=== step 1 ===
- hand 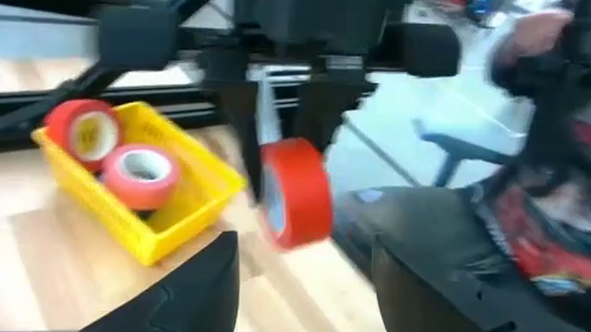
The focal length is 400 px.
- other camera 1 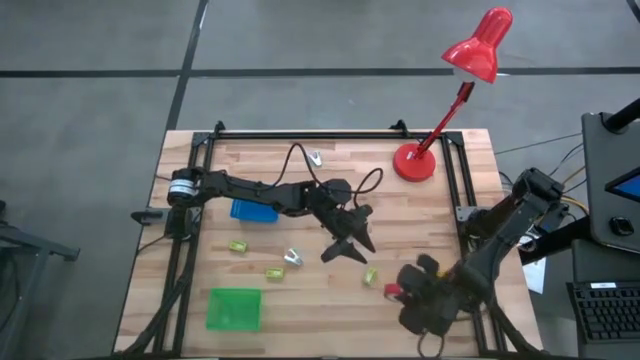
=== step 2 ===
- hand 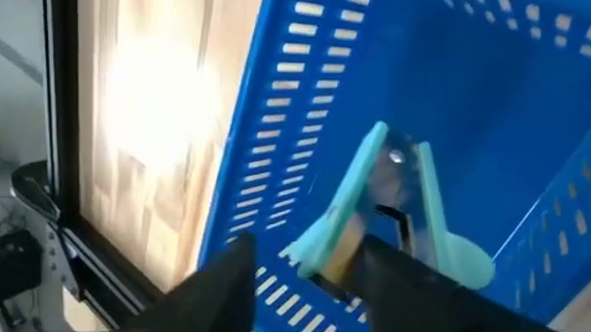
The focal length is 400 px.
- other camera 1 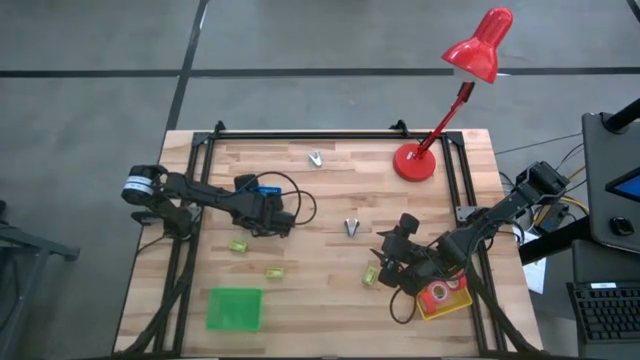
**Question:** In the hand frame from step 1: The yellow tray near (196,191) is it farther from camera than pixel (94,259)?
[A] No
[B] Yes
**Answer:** B

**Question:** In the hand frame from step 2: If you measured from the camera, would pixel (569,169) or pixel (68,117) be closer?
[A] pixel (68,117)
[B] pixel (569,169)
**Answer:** B

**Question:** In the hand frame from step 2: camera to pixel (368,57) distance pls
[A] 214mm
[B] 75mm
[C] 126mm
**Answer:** A

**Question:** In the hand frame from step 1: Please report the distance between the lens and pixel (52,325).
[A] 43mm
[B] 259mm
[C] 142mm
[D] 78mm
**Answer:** B

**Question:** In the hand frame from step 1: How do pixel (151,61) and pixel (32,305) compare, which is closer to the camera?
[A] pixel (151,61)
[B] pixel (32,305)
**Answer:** A

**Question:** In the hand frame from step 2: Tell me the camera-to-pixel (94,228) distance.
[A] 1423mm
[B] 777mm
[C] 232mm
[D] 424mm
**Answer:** D

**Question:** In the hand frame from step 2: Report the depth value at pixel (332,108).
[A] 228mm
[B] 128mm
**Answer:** A

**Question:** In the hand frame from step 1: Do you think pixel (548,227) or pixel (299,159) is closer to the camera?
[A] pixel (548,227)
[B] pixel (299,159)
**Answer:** B

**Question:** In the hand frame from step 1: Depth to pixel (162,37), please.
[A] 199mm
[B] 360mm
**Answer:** A

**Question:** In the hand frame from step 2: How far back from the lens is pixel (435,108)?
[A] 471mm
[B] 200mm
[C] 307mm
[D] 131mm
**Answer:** B

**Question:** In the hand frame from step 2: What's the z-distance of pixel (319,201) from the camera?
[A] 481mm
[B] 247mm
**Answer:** B

